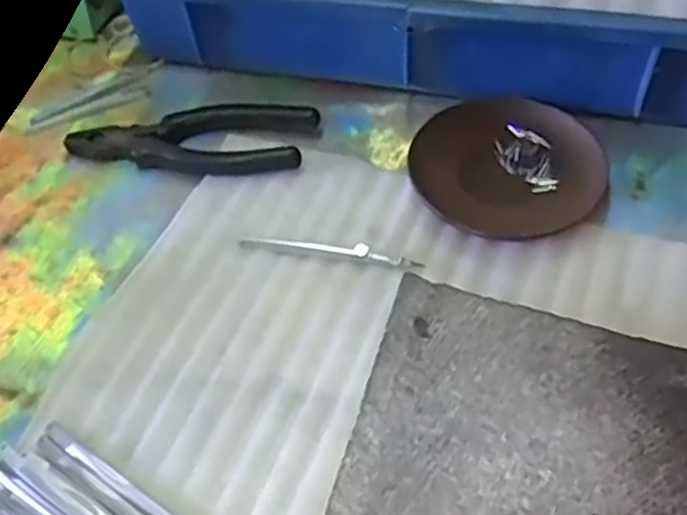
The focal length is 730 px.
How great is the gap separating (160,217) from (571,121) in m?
0.27

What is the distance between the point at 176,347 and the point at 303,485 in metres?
0.11

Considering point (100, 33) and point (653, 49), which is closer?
point (653, 49)

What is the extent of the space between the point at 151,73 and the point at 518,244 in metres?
0.30

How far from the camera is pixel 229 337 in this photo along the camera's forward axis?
400 mm

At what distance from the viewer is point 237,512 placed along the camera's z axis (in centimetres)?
33.9

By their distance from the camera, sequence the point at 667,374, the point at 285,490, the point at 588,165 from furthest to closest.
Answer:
the point at 588,165 > the point at 285,490 > the point at 667,374

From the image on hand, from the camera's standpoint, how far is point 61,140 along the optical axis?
502 mm

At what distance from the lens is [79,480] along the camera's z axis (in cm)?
35.1

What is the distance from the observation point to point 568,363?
0.32 meters

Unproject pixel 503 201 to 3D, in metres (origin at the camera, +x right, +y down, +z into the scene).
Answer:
(0.096, -0.034, 0.438)

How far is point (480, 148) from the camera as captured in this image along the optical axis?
466 mm

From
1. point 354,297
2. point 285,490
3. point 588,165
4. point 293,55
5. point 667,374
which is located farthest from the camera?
point 293,55

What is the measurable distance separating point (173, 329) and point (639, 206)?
0.28 metres

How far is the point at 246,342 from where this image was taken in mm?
398

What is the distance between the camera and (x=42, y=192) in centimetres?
47.7

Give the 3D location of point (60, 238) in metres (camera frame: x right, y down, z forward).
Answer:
(-0.176, -0.012, 0.453)

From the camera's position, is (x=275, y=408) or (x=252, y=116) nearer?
(x=275, y=408)

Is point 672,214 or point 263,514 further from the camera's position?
point 672,214

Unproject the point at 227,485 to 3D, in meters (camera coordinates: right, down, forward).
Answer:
(-0.055, 0.109, 0.347)

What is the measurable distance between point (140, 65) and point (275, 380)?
28.8 centimetres

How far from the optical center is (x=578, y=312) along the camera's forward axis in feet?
1.31

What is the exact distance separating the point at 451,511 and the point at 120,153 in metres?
0.32
